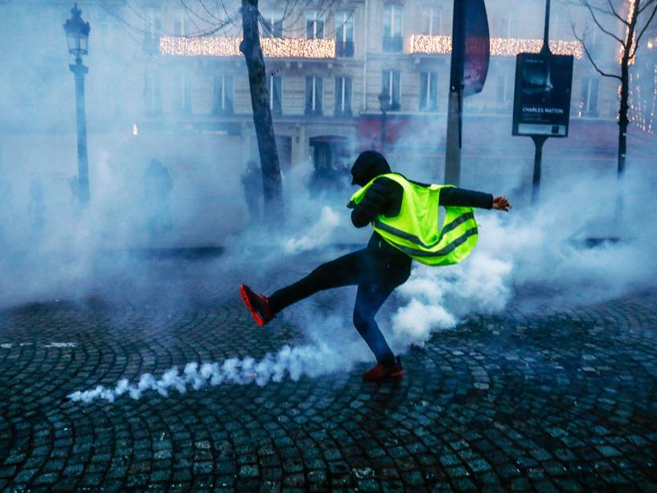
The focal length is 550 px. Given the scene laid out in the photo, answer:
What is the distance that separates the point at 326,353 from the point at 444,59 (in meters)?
17.6

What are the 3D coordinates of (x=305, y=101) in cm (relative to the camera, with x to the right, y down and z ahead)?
(-84, -541, 2050)

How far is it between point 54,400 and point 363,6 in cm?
1932

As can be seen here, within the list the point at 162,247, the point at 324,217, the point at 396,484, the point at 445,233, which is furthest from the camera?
the point at 324,217

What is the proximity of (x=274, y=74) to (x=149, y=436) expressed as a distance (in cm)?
1874

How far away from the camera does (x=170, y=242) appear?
29.6 ft

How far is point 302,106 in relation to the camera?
2050 centimetres

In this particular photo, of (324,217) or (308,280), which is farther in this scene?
(324,217)

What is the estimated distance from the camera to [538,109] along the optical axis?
8.68 metres

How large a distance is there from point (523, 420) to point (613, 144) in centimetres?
1867

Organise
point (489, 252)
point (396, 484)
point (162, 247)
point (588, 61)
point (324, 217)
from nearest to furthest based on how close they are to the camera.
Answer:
point (396, 484), point (489, 252), point (162, 247), point (324, 217), point (588, 61)

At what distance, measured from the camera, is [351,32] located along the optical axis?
2010 cm

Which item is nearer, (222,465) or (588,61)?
(222,465)

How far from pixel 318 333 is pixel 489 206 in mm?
1681

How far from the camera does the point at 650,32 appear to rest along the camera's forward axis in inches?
731

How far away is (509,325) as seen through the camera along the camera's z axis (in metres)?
4.30

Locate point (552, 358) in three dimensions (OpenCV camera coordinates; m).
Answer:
(1.43, 0.72, 3.55)

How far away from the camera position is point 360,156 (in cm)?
318

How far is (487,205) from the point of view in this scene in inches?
121

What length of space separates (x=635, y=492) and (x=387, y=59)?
1937 centimetres

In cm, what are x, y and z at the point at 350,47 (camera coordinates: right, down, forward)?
(79, -726, 2002)

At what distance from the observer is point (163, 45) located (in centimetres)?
1296

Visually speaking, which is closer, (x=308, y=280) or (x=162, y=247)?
(x=308, y=280)
